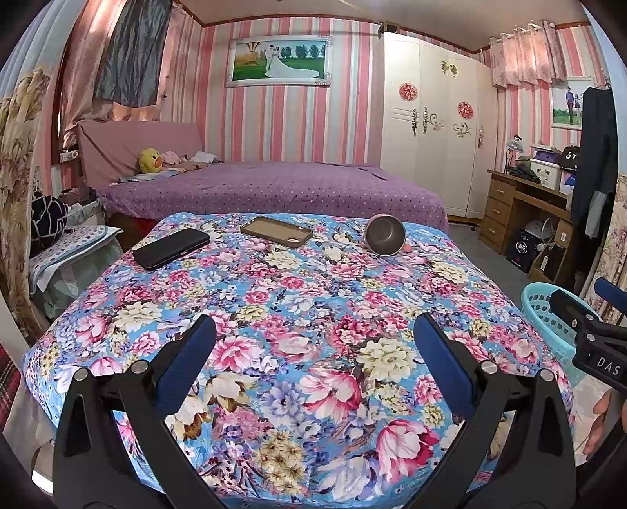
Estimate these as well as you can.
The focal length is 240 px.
What's the range from the camera to pixel (219, 424)? No need to be exact. 144 mm
Relative to the camera, is pixel (345, 340) farther off than pixel (334, 134)? Answer yes or no. no
More than 510 mm between the camera and pixel (252, 354)? Answer yes or no. no
Which of pixel (259, 336) and pixel (358, 364) is at the greater distance from the camera? pixel (259, 336)
